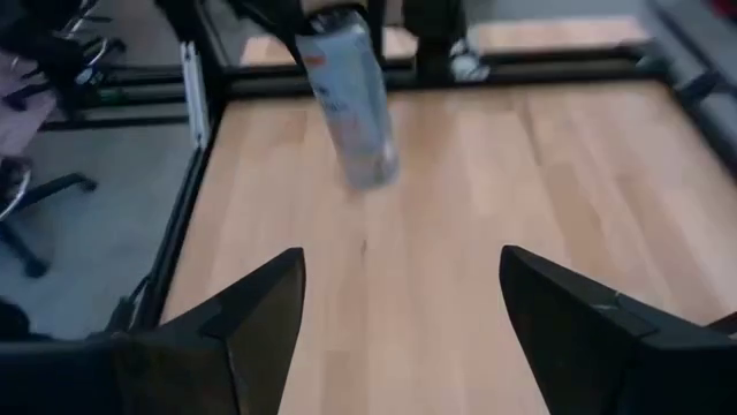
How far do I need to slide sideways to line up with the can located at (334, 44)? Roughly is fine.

From here, 0.03 m left.

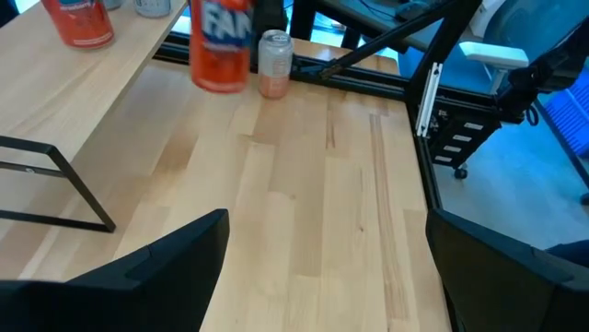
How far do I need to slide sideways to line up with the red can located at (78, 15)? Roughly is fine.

From here, 0.29 m left.

